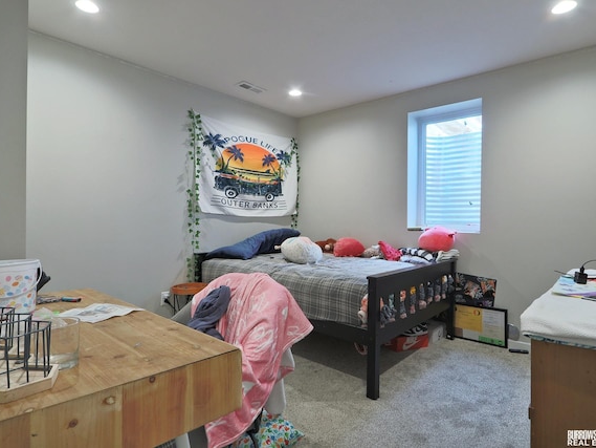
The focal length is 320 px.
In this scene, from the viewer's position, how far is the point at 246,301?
1308 millimetres

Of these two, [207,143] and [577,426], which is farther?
[207,143]

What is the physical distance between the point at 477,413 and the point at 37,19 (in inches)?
144

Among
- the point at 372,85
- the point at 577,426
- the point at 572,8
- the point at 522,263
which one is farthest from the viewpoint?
the point at 372,85

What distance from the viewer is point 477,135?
2978 millimetres

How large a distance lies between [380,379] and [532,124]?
2325 millimetres

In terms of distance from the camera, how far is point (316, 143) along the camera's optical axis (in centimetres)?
406

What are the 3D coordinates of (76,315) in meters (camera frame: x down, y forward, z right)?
(0.27, 1.00, -0.66)

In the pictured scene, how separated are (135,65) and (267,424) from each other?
115 inches

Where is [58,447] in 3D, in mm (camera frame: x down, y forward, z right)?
(323, 481, -346)

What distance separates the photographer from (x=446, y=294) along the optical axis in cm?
280

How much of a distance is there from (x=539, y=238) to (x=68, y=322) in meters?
3.03

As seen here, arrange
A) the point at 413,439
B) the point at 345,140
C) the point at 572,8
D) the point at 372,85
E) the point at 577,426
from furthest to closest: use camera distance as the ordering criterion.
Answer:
the point at 345,140
the point at 372,85
the point at 572,8
the point at 413,439
the point at 577,426

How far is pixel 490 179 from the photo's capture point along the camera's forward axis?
2761mm

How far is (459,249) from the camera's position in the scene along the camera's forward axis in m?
2.93

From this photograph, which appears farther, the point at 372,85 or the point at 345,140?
the point at 345,140

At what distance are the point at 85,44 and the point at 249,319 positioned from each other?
8.46ft

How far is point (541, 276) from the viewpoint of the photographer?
2507mm

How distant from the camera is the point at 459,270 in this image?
2923mm

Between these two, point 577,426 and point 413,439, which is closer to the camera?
point 577,426

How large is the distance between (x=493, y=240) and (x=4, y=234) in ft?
10.3

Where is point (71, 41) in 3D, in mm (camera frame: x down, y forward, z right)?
(-1356, 2474, -1678)

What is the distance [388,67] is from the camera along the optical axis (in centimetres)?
271
